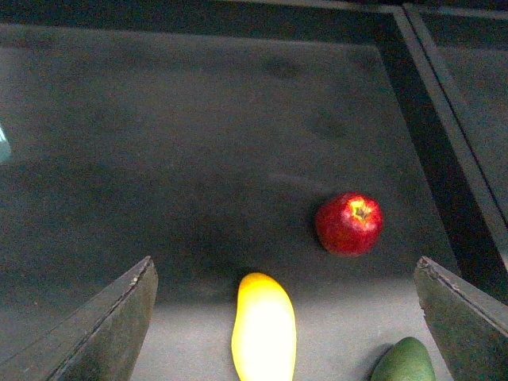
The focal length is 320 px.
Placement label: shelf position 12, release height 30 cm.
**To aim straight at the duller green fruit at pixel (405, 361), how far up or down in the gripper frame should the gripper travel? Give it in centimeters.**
22.2 centimeters down

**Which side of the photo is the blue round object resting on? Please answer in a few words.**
Right side, but it is red.

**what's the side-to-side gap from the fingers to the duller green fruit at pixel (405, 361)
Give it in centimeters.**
13.8 centimeters right

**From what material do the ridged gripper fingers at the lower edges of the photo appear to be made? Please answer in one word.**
Plastic

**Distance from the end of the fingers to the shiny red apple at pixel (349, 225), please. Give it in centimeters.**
About 25.0 centimeters

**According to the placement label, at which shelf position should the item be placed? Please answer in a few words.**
Shelf position 12

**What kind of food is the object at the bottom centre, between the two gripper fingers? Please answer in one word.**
Fruit

